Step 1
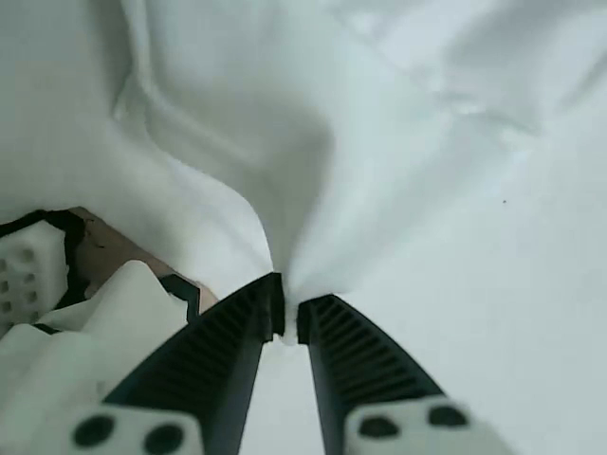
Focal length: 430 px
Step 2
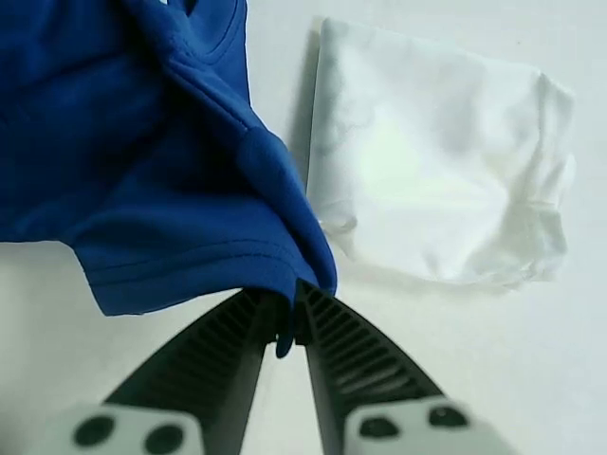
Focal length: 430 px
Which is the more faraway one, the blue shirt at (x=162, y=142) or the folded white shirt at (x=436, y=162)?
the folded white shirt
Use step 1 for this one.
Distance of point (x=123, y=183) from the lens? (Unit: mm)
158 mm
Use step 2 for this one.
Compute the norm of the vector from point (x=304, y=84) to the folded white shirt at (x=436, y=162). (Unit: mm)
85 mm
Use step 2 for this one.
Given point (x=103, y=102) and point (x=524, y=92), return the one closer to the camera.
point (x=103, y=102)
